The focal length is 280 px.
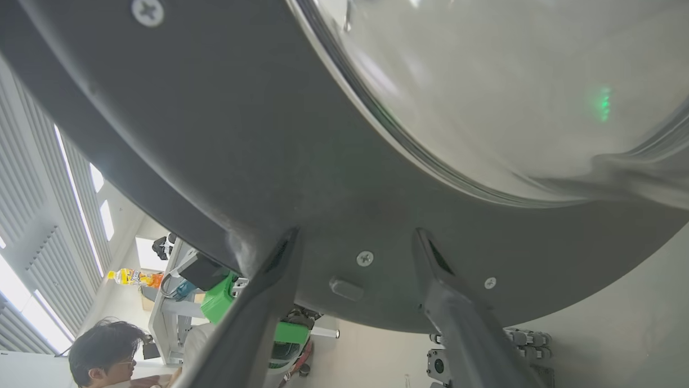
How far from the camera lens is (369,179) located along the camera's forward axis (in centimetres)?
10.5

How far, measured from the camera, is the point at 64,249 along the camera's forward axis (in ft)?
4.714

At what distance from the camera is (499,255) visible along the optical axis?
0.140 metres

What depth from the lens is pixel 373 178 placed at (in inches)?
4.12
